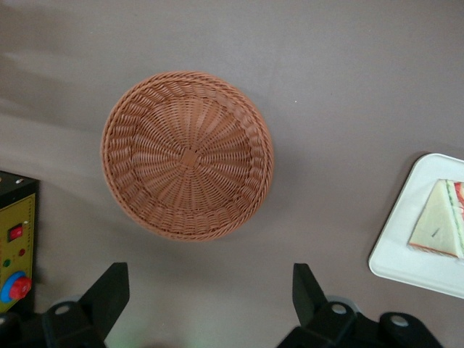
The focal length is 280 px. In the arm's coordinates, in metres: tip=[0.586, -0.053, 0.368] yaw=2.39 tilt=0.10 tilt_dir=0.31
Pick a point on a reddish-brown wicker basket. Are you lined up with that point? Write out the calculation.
Reddish-brown wicker basket: pixel (187, 154)
Where the gripper would land: (235, 156)
Error right in the picture ≈ -0.088 m
Error up in the picture ≈ 0.006 m
Picture right, in the arm's axes = (cos(yaw), sin(yaw)) = (cos(2.39), sin(2.39)) = (-0.731, 0.683)
Picture up, in the arm's axes = (-sin(yaw), cos(yaw)) = (-0.683, -0.731)
Move = error right × picture right + error up × picture up = -0.088 × (-0.731, 0.683) + 0.006 × (-0.683, -0.731) = (0.060, -0.064) m
Goal = tip + move = (0.586, -0.053) + (0.060, -0.064) = (0.646, -0.117) m
Length of the move = √(0.060² + (-0.064)²) = 0.088 m
Lined up (within 0.02 m)? 0.088 ≥ 0.02, so no
